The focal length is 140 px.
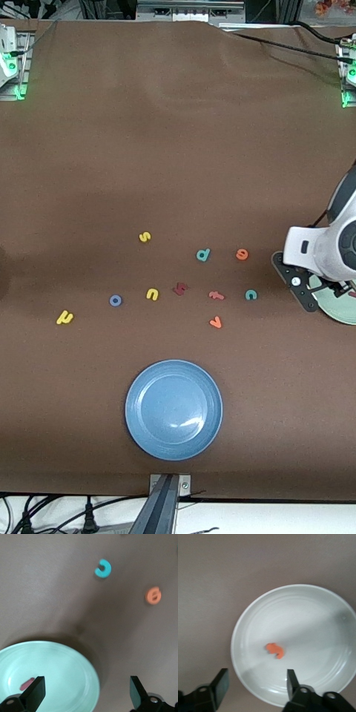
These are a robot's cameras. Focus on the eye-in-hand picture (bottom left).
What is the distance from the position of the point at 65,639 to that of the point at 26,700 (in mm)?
135

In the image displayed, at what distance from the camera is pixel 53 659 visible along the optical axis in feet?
0.812

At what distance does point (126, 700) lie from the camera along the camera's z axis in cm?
30.0

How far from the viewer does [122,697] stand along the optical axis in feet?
0.972

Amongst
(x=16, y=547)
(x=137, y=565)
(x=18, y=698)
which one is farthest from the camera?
(x=137, y=565)

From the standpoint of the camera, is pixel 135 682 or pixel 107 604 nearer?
pixel 135 682

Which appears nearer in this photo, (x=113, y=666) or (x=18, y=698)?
(x=18, y=698)

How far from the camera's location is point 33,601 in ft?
0.736

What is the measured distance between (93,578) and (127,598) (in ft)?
0.212

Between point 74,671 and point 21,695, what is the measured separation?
145mm

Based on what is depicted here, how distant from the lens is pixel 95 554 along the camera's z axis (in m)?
0.215

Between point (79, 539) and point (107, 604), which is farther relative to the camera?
point (107, 604)

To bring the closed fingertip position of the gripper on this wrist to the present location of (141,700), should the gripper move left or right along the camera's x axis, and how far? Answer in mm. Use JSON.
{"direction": "right", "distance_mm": 42}

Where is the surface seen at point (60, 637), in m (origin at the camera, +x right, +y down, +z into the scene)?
(-0.047, 0.024, 0.244)

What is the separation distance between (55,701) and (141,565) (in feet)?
0.941

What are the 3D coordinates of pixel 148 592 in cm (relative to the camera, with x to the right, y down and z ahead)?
(10.1, -5.1, 23.6)

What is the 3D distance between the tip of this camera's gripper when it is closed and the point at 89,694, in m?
0.121

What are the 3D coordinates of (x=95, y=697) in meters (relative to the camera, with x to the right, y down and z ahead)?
(0.012, 0.135, 0.257)

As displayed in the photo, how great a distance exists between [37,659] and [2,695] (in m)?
0.094

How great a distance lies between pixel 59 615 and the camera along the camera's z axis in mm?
234

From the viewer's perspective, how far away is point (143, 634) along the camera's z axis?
0.261 metres

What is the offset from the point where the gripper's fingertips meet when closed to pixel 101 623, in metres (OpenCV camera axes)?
(0.022, -0.064, 0.082)

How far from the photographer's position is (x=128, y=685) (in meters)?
0.289

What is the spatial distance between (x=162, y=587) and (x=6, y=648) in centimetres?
26.5

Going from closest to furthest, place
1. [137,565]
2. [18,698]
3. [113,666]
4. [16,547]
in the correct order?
[18,698] < [16,547] < [137,565] < [113,666]

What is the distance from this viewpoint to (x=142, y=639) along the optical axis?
0.263m

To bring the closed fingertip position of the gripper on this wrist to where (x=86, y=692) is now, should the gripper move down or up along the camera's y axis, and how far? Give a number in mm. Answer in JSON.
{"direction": "down", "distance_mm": 67}
